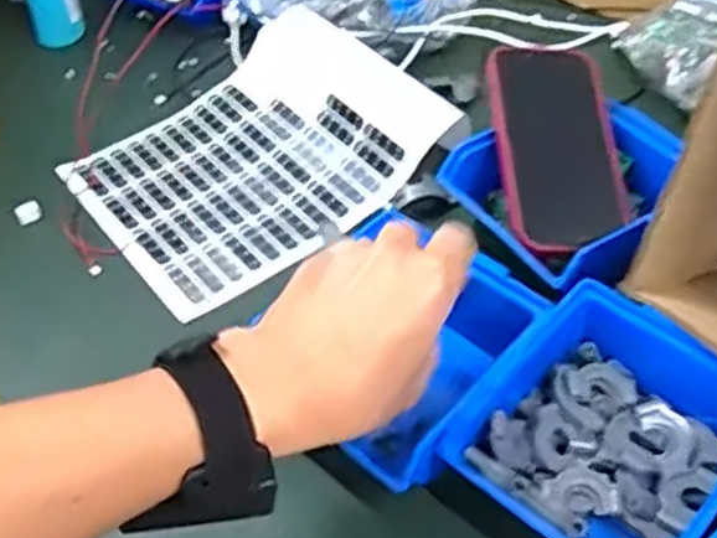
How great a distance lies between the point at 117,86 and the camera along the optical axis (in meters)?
0.725

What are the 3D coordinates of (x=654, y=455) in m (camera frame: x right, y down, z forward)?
(0.153, 0.096, 0.481)

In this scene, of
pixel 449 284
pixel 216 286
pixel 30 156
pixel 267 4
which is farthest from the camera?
pixel 267 4

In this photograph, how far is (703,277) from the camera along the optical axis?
0.517 m

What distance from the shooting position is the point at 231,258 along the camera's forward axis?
1.974ft

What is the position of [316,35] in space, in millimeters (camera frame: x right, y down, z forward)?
(-34, -188, 704)

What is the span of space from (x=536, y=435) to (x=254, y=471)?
17.6cm

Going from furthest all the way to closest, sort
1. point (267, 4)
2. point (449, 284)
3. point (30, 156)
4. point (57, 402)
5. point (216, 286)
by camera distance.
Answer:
1. point (267, 4)
2. point (30, 156)
3. point (216, 286)
4. point (449, 284)
5. point (57, 402)

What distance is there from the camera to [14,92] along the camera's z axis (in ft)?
2.437

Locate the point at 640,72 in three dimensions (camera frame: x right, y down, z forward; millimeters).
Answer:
(231, -162, 734)

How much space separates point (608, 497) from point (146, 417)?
0.799ft

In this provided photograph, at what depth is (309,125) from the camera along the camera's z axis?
0.674m

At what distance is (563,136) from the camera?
61.4 centimetres

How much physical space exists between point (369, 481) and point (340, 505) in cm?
2.0

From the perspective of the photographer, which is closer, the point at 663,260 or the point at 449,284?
the point at 449,284

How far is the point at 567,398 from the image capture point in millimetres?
490

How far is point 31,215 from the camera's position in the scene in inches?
24.69

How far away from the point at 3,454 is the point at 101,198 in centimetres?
35.2

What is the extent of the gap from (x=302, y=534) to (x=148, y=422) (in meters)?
0.168

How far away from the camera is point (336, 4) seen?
74.5cm

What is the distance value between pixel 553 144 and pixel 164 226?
27.7 centimetres

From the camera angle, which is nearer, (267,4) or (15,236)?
(15,236)

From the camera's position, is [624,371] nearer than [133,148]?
Yes
